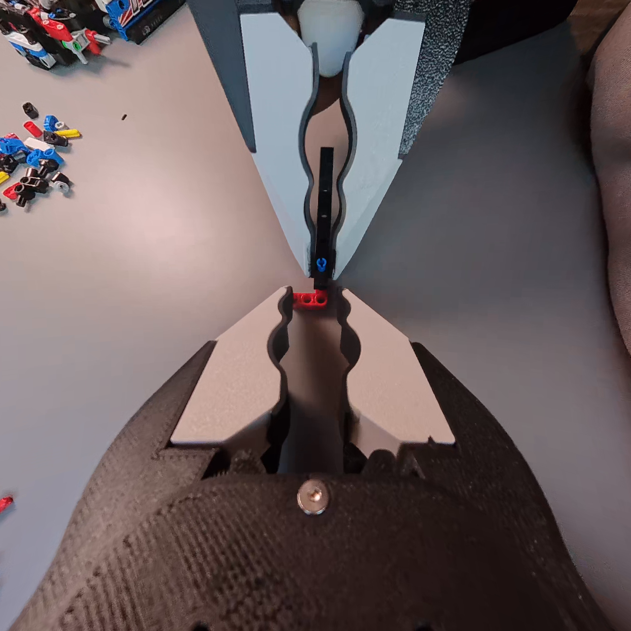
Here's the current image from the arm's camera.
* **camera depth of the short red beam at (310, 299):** 0.154 m
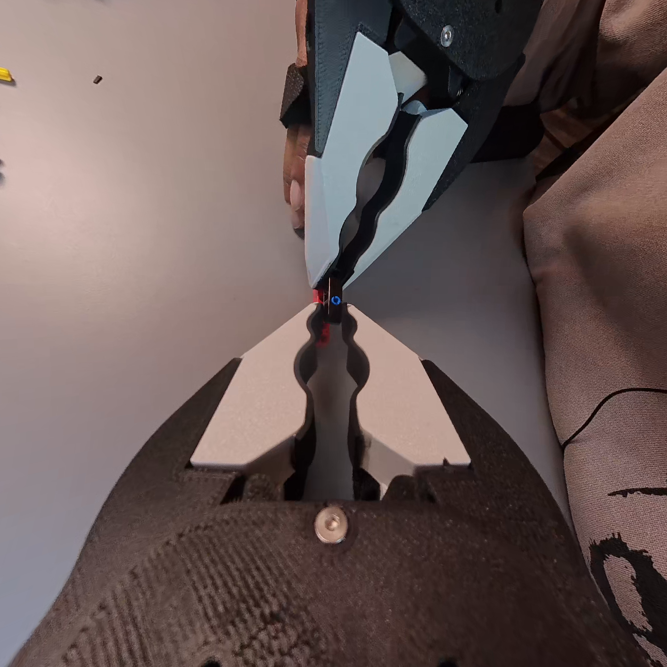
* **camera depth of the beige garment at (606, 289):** 0.188 m
